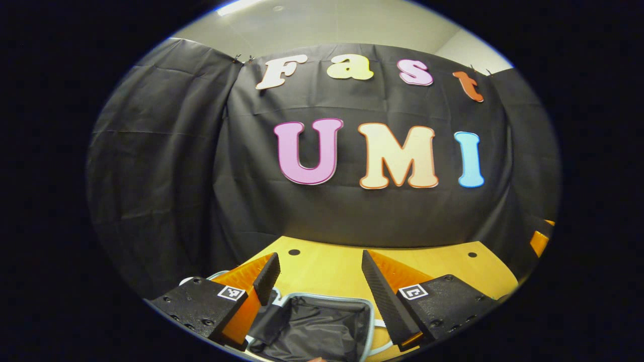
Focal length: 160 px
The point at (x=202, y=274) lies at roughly 57.1cm from the camera.
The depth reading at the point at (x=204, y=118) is 61.1cm.
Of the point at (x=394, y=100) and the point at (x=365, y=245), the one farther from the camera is the point at (x=365, y=245).
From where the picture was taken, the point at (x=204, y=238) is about 66.0cm away.
